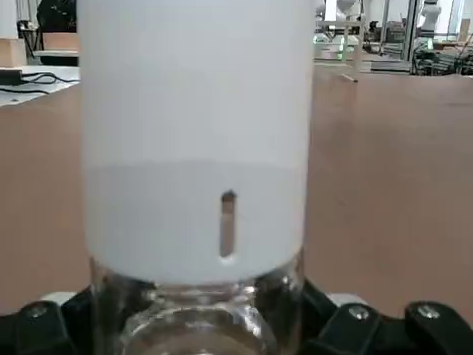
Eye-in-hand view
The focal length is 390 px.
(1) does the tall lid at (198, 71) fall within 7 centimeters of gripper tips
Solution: No
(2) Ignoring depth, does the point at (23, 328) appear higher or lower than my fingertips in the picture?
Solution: Lower
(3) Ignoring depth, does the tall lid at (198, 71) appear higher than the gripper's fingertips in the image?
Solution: Yes
